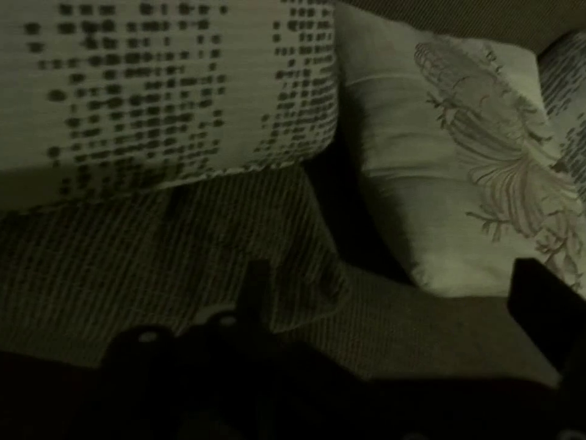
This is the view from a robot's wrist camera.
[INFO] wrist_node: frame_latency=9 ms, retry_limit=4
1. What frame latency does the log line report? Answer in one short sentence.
The log line reports a frame latency of 9 ms.
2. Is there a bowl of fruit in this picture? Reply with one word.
No
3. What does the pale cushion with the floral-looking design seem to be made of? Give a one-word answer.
Fabric
4. Estimate the distance that separates the spot @ [465, 146] and pixel [35, 308]. Report lengths in cm. Tell me briefly.
Straight-line distance, the spot @ [465, 146] to pixel [35, 308]: 42.0 cm.
5. Report the depth value at pixel [297, 44]. Report lengths in cm. Answer in a sentence.
From where the picture was taken, pixel [297, 44] is about 26.1 cm away.
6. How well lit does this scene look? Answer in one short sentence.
The scene is very dim, with the bottom of the picture almost black.
